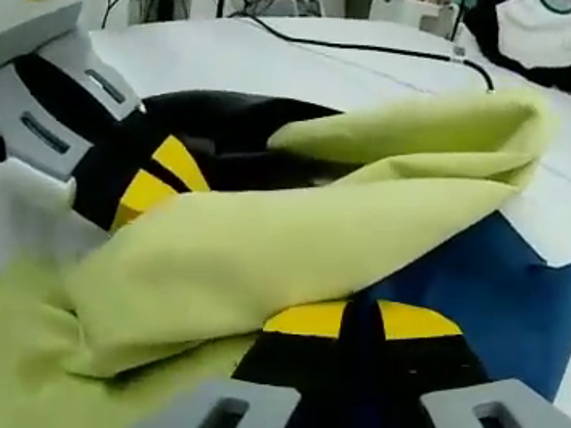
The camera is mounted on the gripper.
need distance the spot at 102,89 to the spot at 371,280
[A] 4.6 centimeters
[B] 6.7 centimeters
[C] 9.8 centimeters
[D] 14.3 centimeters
[D] 14.3 centimeters

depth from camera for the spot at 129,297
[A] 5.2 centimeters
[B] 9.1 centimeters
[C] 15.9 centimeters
[B] 9.1 centimeters

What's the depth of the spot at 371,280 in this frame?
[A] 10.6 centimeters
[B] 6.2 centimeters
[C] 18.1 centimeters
[A] 10.6 centimeters

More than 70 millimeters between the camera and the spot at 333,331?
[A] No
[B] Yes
[B] Yes

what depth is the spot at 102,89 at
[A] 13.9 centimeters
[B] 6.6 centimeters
[A] 13.9 centimeters

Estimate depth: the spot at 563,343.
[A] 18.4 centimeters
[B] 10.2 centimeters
[B] 10.2 centimeters

